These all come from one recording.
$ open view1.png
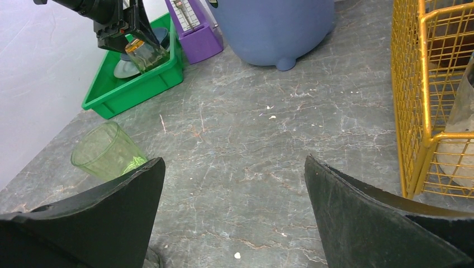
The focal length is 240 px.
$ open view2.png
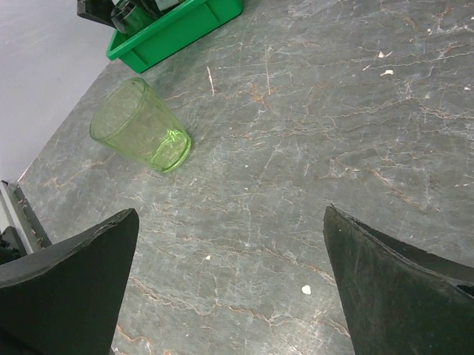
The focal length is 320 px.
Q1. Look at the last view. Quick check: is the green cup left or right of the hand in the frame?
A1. left

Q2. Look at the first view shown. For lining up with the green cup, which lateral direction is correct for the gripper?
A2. left

